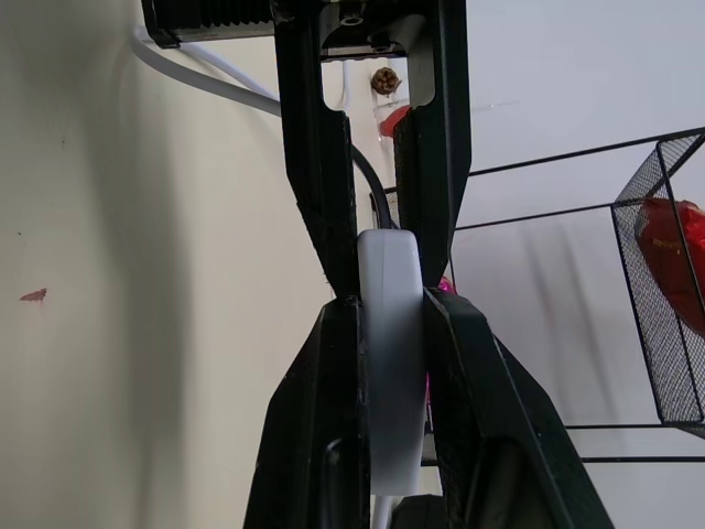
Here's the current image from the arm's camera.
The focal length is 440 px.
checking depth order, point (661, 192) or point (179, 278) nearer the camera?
point (179, 278)
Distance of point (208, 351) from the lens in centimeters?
roughly 17.7 cm
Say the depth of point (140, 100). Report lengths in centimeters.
roughly 16.1 cm
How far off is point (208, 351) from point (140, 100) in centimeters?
roughly 10.0 cm
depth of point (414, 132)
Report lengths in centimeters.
roughly 9.7 cm
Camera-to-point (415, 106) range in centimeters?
roughly 10.6 cm
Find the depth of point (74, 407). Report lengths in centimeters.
roughly 11.6 cm
